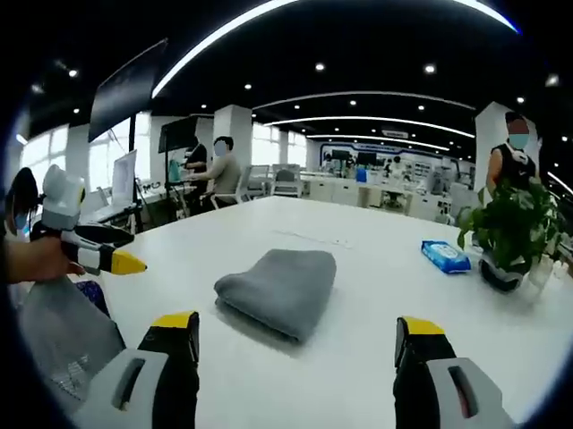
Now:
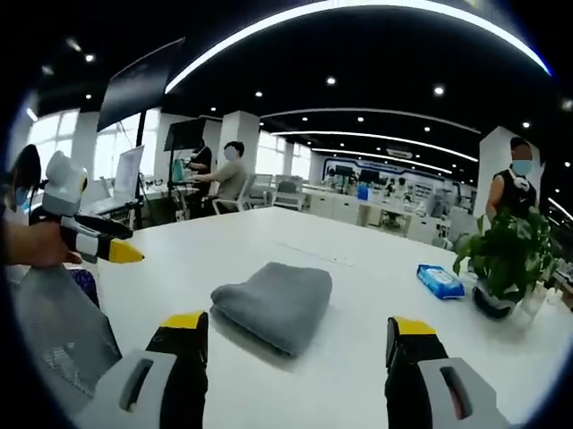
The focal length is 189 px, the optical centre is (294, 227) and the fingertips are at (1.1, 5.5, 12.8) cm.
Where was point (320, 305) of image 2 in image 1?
[324, 289]
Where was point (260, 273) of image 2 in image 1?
[263, 260]
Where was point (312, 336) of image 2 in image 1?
[318, 320]
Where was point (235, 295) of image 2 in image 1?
[237, 285]
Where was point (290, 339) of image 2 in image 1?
[295, 325]
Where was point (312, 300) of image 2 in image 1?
[316, 285]
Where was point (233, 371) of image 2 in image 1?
[237, 360]
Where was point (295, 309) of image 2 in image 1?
[298, 295]
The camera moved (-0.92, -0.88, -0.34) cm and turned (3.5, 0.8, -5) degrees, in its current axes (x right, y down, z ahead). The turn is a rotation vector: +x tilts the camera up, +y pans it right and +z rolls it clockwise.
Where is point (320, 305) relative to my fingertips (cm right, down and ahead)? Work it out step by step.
Match in image 1: (324, 289)
Lens distortion: small
With the camera's turn undone = (324, 289) rotated by (-3.5, -0.8, 5) degrees = (316, 304)
Parallax in x = 316 - 320 = -4 px, too small to triangulate
Depth ≈ 29.6 cm
Right of the camera ≈ 4.5 cm
Down from the camera ≈ 12.9 cm
Offset = (right, down, depth) - fingertips = (4.5, 12.9, 29.6) - (1.1, 5.5, 12.8) = (3.4, 7.4, 16.8) cm
Is that point where the fingertips would close? no
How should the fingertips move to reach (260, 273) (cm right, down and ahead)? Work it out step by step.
Match in image 1: (263, 260)
Lens distortion: small
With the camera's turn undone = (263, 260) rotated by (-3.5, -0.8, 5) degrees = (257, 269)
Parallax in y = 269 - 273 = -4 px, too small to triangulate
Depth ≈ 36.4 cm
Right of the camera = (x - centre x) · depth / focal length = (260 - 294) · 36.4 / 189 = -6.5 cm
Down from the camera = (y - centre y) · depth / focal length = (273 - 227) · 36.4 / 189 = 8.9 cm
Offset = (right, down, depth) - fingertips = (-6.5, 8.9, 36.4) - (1.1, 5.5, 12.8) = (-7.6, 3.4, 23.6) cm
Is that point where the fingertips would close? no
